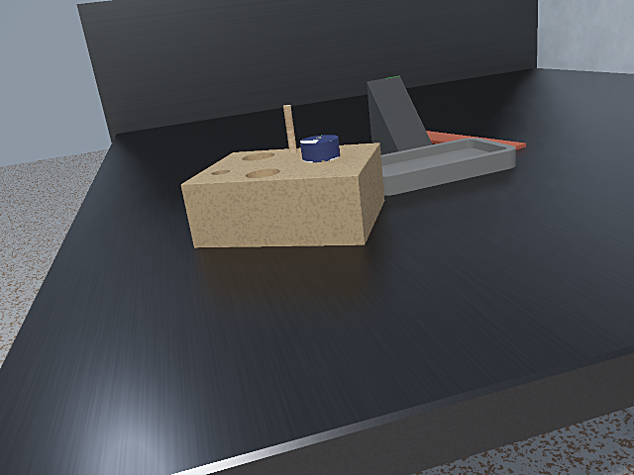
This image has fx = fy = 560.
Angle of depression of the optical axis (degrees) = 21
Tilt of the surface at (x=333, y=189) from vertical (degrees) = 0
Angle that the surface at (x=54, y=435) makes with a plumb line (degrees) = 90
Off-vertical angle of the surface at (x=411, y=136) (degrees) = 37
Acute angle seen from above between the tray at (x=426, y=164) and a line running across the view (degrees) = 19
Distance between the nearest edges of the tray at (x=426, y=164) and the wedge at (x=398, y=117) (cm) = 2.9
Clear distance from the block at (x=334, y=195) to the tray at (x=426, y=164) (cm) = 1.3
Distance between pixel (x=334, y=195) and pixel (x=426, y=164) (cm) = 17.1
